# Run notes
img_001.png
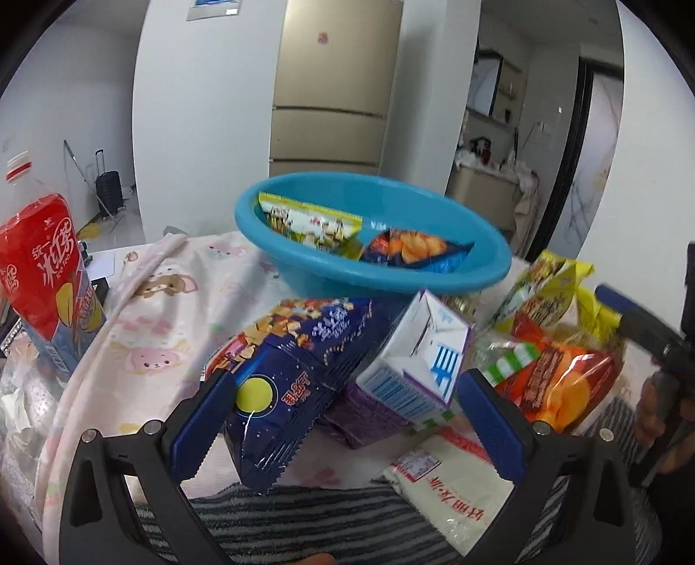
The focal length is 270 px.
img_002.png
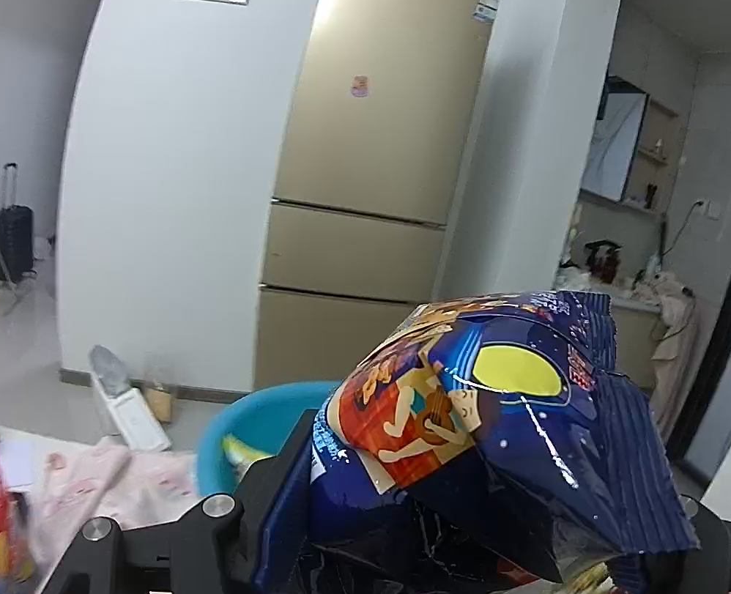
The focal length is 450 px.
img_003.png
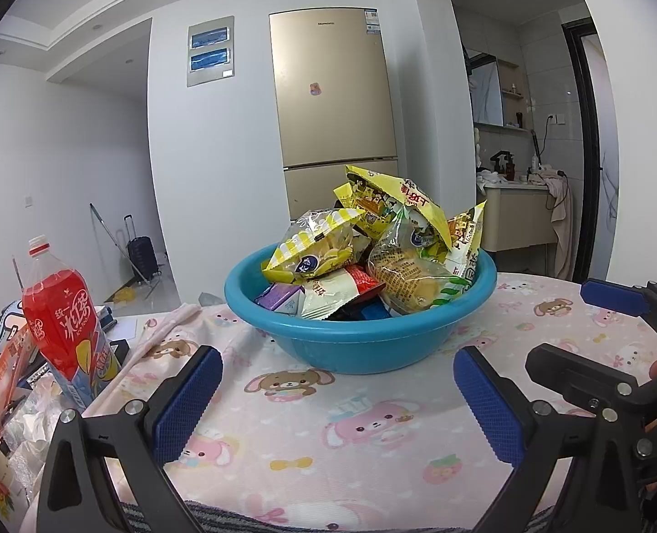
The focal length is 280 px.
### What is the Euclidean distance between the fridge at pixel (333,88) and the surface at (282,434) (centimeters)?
124.7

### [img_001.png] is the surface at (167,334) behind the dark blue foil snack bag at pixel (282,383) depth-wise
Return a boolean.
true

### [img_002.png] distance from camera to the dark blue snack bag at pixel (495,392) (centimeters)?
7.4

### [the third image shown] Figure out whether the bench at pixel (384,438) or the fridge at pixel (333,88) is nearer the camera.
bench

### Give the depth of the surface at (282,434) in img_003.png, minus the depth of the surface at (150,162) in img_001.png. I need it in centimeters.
-96.4

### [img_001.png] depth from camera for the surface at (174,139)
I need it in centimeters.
116.0

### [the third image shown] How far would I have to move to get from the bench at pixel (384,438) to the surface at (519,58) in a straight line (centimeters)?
263.4

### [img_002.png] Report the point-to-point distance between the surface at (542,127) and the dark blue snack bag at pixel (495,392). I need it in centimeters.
149.0

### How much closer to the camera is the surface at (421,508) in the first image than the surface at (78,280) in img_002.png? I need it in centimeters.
150.4

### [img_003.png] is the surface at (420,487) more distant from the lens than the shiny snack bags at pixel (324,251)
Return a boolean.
false

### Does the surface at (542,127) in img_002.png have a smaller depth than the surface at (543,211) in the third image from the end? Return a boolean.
true

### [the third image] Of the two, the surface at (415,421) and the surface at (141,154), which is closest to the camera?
surface at (415,421)

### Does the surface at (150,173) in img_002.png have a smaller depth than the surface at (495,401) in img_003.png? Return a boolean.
false

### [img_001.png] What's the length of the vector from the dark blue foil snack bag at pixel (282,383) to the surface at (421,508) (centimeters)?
10.9

